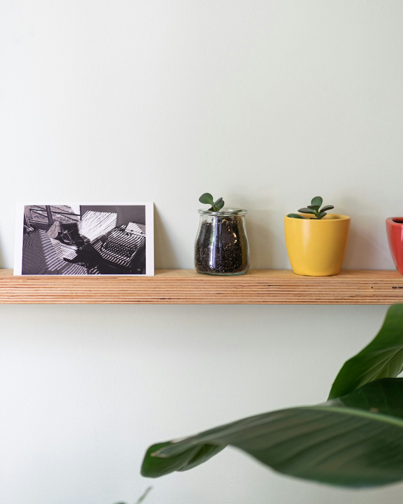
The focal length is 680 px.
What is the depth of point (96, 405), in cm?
86.0
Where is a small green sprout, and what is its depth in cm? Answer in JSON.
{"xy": [313, 209], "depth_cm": 79.3}
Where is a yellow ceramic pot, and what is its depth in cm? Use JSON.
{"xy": [316, 244], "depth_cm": 78.0}
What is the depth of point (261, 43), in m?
0.808
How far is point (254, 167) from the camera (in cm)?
82.6
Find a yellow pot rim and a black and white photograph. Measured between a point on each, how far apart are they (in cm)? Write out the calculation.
Yellow pot rim: pixel (320, 220), depth ≈ 77.3 cm
Black and white photograph: pixel (84, 239), depth ≈ 82.5 cm
Difference in the image plane ≈ 27.9 cm
Depth difference = 82.5 − 77.3 = 5.2 cm
Straight-line distance = √(difference in the image plane² + depth difference²) = √(27.9² + 5.2²) = 28.4 cm
